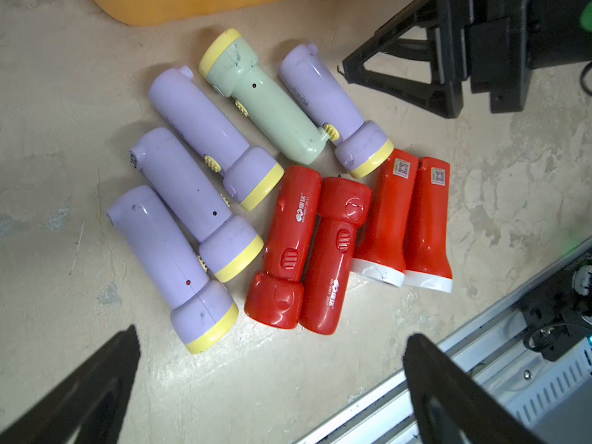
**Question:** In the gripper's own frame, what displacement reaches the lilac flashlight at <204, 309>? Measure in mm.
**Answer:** left by 49, down by 77, forward by 84

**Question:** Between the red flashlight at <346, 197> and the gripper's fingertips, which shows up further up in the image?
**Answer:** The red flashlight at <346, 197>

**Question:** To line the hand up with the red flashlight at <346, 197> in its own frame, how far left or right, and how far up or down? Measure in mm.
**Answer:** right by 59, down by 28

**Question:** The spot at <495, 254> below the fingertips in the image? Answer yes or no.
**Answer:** No

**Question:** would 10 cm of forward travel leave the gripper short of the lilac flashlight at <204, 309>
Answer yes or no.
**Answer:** No

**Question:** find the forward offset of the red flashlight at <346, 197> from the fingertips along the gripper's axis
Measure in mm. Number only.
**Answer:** 147

